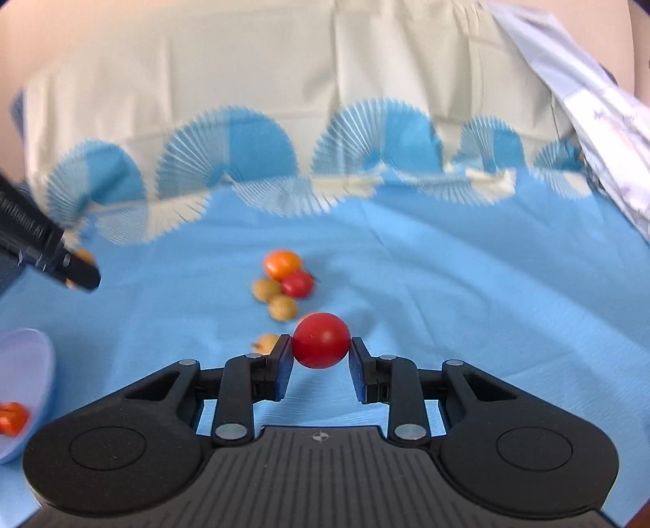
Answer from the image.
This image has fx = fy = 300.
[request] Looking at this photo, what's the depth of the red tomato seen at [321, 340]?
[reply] About 12.6 cm from the camera.
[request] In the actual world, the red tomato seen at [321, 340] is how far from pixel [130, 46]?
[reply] Looks like 63.6 cm.
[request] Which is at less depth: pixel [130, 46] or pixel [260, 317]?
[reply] Pixel [260, 317] is closer to the camera.
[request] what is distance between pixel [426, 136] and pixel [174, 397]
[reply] They're about 58.3 cm apart.
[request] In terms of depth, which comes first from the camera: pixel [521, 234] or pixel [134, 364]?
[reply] The nearer one is pixel [134, 364].
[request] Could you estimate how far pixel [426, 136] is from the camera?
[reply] Looks like 51.4 cm.
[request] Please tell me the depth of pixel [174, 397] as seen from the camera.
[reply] Its depth is about 6.8 cm.
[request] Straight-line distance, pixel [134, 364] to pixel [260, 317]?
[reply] roughly 13.6 cm
